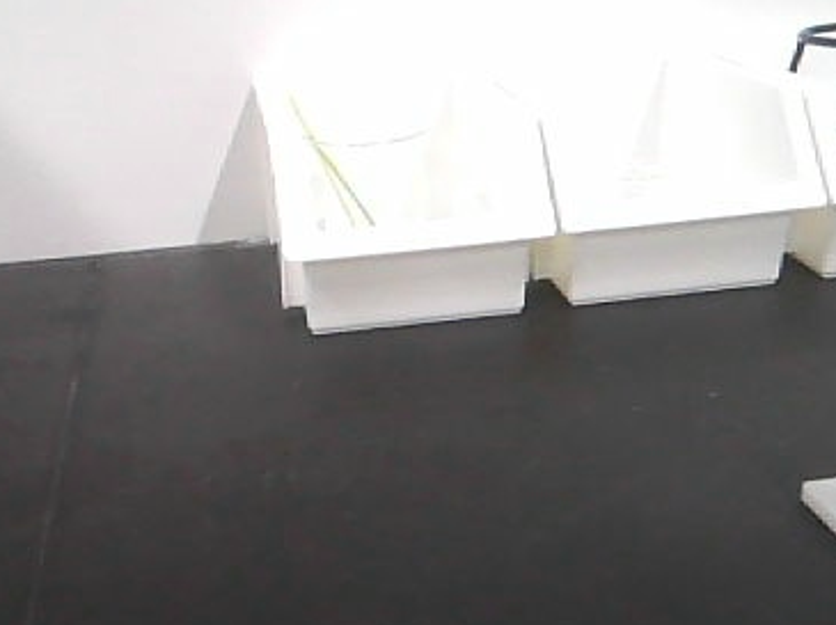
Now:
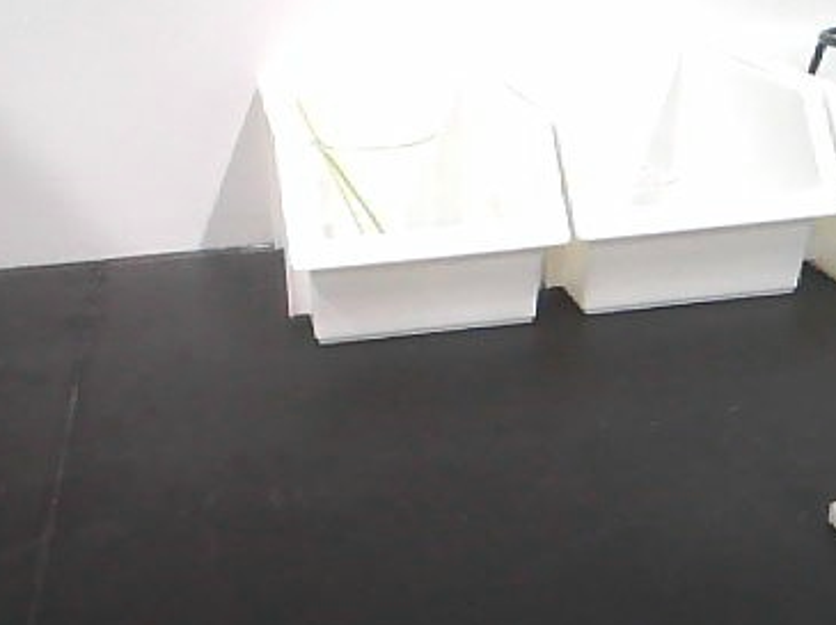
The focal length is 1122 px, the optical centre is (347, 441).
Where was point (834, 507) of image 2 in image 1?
[806, 486]
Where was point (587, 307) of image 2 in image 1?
[574, 299]
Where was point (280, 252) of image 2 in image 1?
[274, 246]
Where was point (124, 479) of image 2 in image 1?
[123, 464]
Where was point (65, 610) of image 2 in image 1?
[66, 586]
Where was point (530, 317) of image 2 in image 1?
[518, 307]
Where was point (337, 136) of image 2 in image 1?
[330, 132]
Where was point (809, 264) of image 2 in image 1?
[790, 256]
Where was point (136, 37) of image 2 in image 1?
[133, 36]
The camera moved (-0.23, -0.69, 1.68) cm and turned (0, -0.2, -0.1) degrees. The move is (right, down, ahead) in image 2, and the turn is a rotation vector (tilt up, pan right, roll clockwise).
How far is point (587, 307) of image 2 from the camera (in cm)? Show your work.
Match in image 1: (574, 299)
Lens distortion: small
With the camera's turn undone = (574, 299) rotated by (0, 0.2, 0.1) degrees = (578, 299)
Shift in x = 578 - 587 = -9 px, too small to triangulate
Depth by eye ≈ 65.8 cm
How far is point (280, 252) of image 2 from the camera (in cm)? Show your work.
Match in image 1: (274, 246)
Lens distortion: small
With the camera's turn undone = (274, 246) rotated by (0, 0.2, 0.1) degrees = (278, 246)
Shift in y = 246 - 252 = -6 px, too small to triangulate
Depth by eye ≈ 80.0 cm
